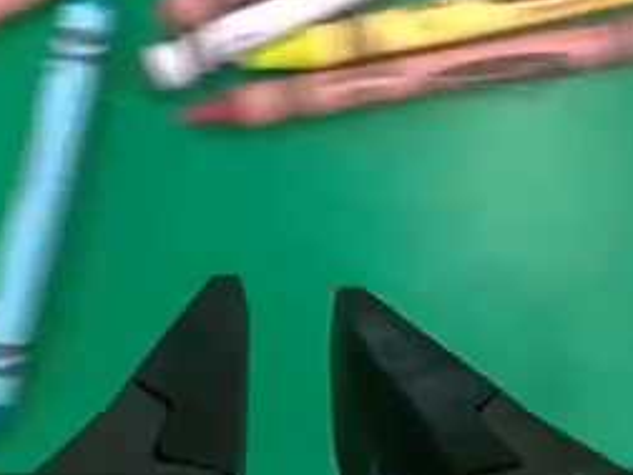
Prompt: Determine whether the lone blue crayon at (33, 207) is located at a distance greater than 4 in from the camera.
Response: Yes

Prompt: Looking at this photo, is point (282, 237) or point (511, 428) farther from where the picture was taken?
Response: I think point (282, 237).

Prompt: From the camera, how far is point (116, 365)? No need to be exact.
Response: 6 in from the camera.

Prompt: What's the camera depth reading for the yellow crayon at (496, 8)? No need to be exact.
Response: 6 in or so.

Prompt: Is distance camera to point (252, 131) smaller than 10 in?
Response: Yes

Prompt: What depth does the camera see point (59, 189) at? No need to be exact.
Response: Roughly 6 in.

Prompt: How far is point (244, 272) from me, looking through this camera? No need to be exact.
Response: Somewhere near 6 in.

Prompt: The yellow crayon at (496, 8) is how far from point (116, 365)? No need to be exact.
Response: Best guess: 4 in.

